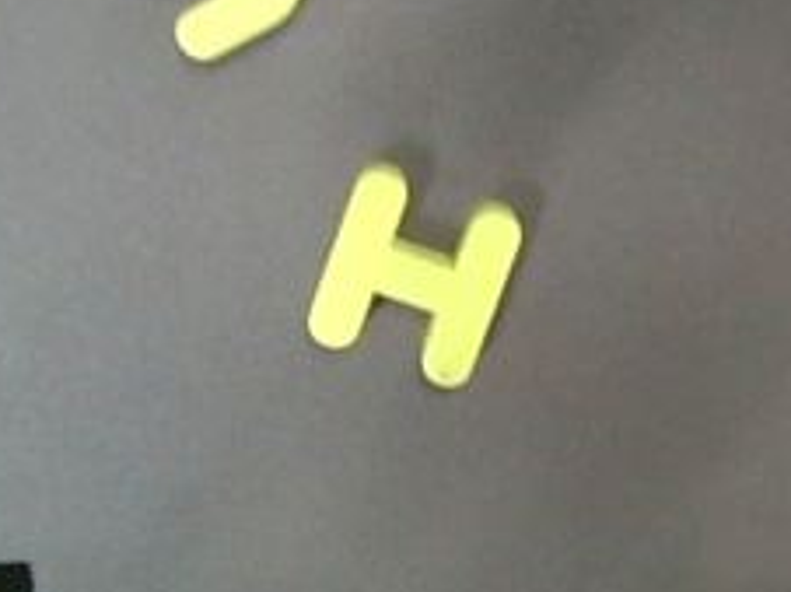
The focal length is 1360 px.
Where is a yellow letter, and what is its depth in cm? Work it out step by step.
Position in the image: (460, 285)
Edge pixels: (335, 247), (499, 307)
Size in the image = √((499 - 335)² + (307 - 247)²) = 175 px
Physical size ≈ 3.0 cm
Distance = focal length × physical size / size in the image = 1360 × 3.0 / 175 = 23.3 cm
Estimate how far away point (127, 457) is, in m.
0.240
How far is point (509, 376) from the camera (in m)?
0.240
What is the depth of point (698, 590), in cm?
24.8
